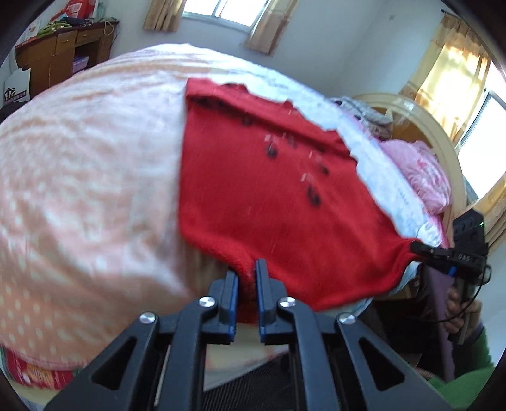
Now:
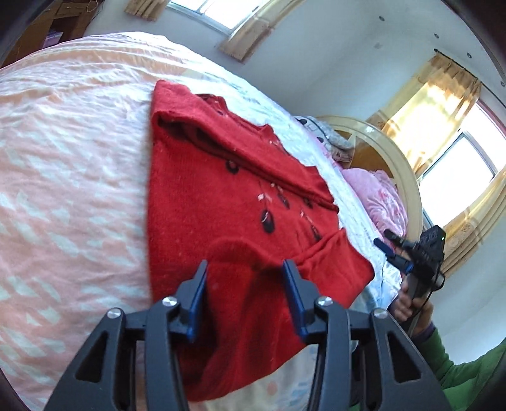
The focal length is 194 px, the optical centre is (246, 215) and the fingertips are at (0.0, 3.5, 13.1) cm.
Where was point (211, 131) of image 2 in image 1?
[226, 101]
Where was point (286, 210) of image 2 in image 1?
[292, 149]
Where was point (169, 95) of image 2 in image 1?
[196, 85]
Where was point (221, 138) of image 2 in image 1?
[234, 104]
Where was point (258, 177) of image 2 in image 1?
[269, 129]
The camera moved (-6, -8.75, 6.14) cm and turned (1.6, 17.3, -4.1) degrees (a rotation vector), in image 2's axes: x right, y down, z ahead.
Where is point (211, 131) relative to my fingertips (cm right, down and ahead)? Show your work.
In image 1: (226, 101)
Lens distortion: large, but it mostly cancels out here
With the camera's turn undone = (226, 101) rotated by (-1.6, -17.3, 4.1) degrees = (173, 97)
Parallax in x = 173 - 211 = -38 px
Pixels from centre = 173 - 246 = -73 px
Depth = (focal length * move right - pixels from centre * move ahead) / parallax = (194 * (-6) - (-73) * 6.14) / (-38) = (-1164 - (-448.22)) / (-38) = -715.78 / (-38) = 18.8 cm
Right of the camera: about -3.7 cm
Down from the camera: about -8.8 cm
From the fingertips = (right, down, depth) - fingertips = (-3.7, -8.8, 18.8) - (0.0, 3.5, 13.1) = (-3.7, -12.3, 5.7) cm
Would closing now pinch that exact spot? no
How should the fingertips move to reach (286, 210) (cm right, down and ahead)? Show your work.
In image 1: (292, 149)
Lens distortion: too large to triangulate
Estimated depth: about 24.2 cm
Right of the camera = (x - centre x) * depth / focal length = (286 - 246) * 24.2 / 194 = 5.0 cm
Down from the camera = (y - centre y) * depth / focal length = (210 - 215) * 24.2 / 194 = -0.6 cm
From the fingertips = (right, down, depth) - fingertips = (5.0, -0.6, 24.2) - (0.0, 3.5, 13.1) = (5.0, -4.1, 11.1) cm
Would closing now pinch that exact spot? no
